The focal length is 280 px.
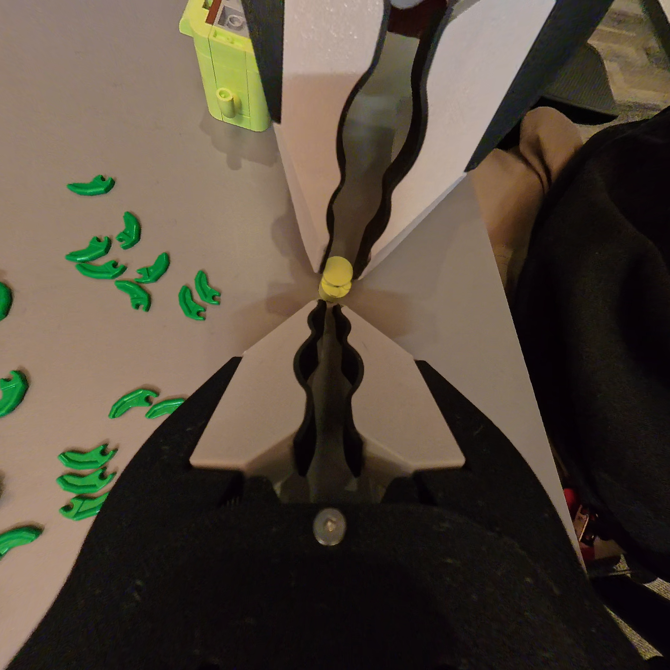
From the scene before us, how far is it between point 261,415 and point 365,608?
0.05 meters

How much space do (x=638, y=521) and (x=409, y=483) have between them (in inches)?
7.42

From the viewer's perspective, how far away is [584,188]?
17.9 cm

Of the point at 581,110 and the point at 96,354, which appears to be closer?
the point at 96,354

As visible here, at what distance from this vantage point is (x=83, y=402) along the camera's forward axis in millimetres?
120

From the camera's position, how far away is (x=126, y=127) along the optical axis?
0.494ft

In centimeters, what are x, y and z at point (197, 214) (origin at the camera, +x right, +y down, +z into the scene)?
(-7.3, -6.4, 14.9)

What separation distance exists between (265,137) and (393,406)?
6.88 inches

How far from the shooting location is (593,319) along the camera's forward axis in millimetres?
153

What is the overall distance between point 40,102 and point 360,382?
0.21 meters

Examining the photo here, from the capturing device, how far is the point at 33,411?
11.6cm

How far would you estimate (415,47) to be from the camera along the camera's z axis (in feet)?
0.70

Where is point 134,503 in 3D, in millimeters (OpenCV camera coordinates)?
(-41, 34, 57)

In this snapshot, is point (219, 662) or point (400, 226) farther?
point (400, 226)

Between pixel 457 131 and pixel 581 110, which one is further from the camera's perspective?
pixel 581 110

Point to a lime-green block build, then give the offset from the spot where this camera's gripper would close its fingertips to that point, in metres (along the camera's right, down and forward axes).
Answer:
[228,72], offset (-0.052, -0.115, -0.014)

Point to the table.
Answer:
(109, 127)

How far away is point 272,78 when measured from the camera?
3.20 inches

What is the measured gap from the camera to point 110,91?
153mm
